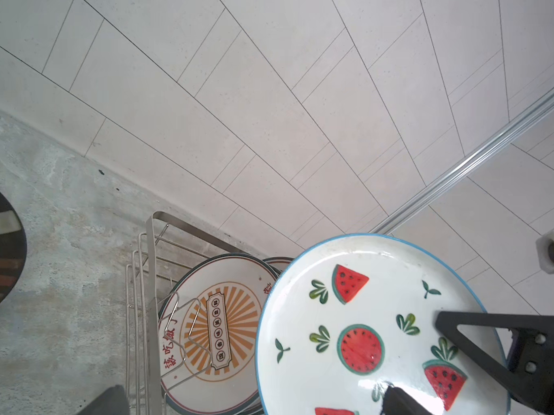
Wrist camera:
To line up with the gripper, the watermelon plate near (361, 305) should be shifted sideways, as seen in the image, to the left.
If the robot picked up the sunburst plate near (214, 344), it would carry it to the watermelon plate near (361, 305) by moving it to the right in the frame.
